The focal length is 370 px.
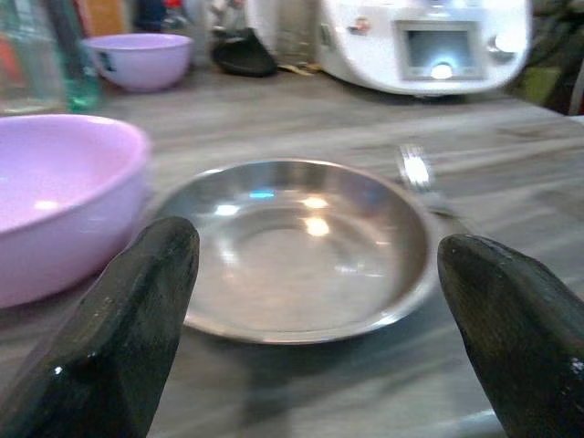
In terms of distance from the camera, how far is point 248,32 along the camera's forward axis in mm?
579

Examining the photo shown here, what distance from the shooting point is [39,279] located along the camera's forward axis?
14.6cm

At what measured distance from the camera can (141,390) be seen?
6.5 centimetres

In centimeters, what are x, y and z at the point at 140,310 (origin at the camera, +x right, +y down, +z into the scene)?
(-2.7, 1.6, 6.3)

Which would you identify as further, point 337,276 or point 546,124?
point 546,124

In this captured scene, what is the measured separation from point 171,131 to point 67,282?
0.26 m

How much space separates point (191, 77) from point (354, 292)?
1.667 ft

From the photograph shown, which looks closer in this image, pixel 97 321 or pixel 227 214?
pixel 97 321

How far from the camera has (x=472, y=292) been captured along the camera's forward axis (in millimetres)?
84

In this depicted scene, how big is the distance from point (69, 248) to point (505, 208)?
27.4cm

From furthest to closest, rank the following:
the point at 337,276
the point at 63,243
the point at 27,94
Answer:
the point at 27,94 → the point at 337,276 → the point at 63,243

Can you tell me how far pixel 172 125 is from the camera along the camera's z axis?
40.3 centimetres

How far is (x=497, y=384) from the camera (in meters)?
0.07

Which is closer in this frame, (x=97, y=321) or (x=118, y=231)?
(x=97, y=321)

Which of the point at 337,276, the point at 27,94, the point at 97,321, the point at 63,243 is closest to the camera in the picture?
the point at 97,321

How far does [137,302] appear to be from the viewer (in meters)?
0.06

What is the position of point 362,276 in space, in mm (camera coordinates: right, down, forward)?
(35, 31, 201)

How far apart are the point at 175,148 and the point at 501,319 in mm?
331

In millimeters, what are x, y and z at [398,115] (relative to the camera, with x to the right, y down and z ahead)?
(122, -125, 448)

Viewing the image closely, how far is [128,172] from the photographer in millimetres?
167

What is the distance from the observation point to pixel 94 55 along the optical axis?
1.518 feet

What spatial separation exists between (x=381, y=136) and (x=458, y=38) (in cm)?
21.6

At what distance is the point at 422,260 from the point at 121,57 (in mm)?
451
